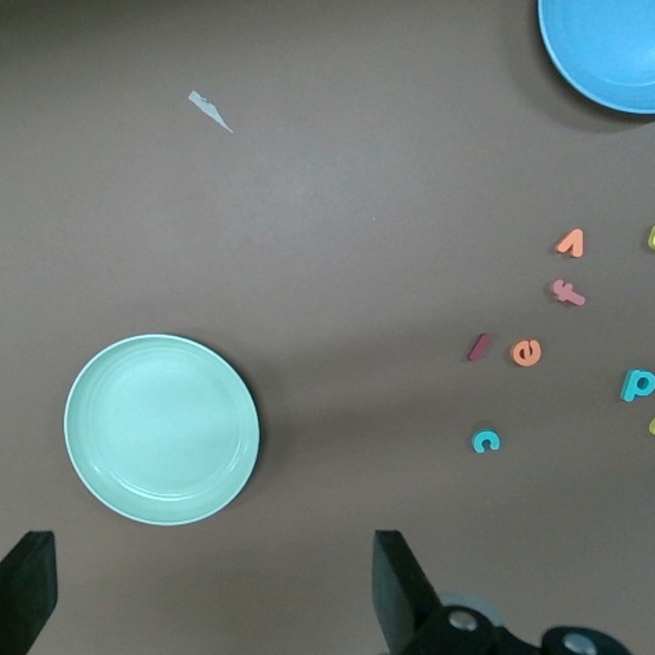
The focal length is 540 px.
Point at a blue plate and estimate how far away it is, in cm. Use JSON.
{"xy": [160, 419], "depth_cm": 55.3}
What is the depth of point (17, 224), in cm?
54.3
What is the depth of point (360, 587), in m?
0.566
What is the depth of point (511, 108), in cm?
48.5
